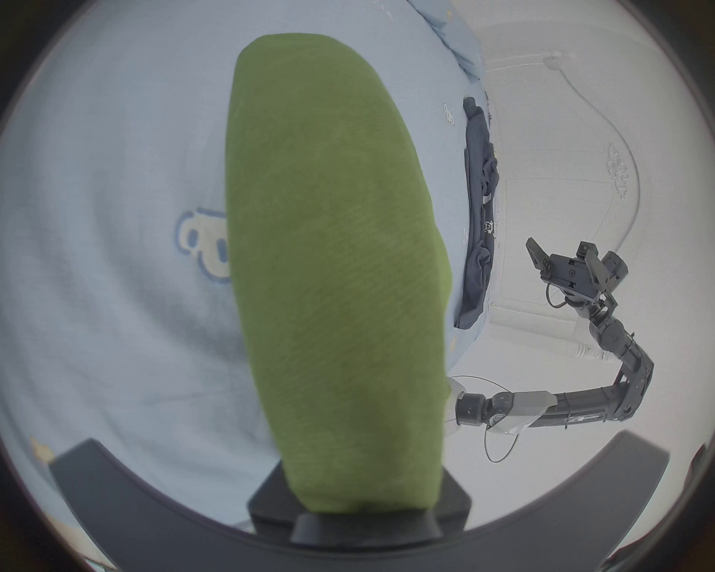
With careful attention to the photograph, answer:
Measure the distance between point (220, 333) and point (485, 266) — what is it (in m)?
0.50

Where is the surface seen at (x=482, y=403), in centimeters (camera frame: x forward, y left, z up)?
(36.7, -30.0, -27.9)

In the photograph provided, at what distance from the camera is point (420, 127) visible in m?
0.20

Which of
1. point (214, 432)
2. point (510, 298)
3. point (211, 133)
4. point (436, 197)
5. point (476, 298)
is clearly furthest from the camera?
point (510, 298)

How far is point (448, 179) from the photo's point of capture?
0.28 metres

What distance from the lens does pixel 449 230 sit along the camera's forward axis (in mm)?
300

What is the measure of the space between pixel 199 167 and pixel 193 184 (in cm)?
1.0

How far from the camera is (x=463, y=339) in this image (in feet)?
1.58

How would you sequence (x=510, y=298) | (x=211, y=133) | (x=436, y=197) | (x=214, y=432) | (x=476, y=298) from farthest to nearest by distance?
1. (x=510, y=298)
2. (x=476, y=298)
3. (x=436, y=197)
4. (x=214, y=432)
5. (x=211, y=133)

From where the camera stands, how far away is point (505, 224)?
64.8 cm

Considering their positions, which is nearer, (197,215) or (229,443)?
(197,215)

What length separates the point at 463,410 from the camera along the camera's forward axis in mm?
378

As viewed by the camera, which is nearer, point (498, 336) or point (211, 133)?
point (211, 133)

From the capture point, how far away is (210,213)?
8.1cm

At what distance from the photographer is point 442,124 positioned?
0.829ft

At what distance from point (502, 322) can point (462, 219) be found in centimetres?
58.9

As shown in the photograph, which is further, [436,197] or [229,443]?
[436,197]

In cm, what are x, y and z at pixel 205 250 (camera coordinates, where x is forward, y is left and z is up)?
(8.3, 7.8, 1.8)

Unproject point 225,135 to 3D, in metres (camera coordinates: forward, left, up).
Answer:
(0.075, 0.071, 0.082)

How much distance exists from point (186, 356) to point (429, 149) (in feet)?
1.11

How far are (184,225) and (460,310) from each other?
462mm

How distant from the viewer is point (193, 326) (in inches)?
3.25

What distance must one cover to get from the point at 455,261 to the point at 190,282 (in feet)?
1.25
